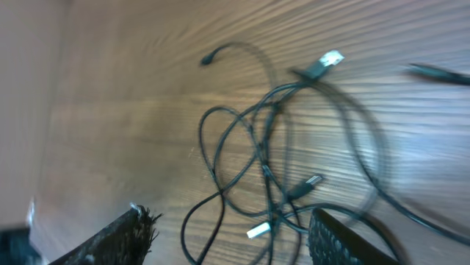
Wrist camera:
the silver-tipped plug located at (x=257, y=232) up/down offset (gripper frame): 0.149 m down
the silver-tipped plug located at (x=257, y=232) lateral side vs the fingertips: right
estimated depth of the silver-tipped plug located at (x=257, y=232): 0.275 m
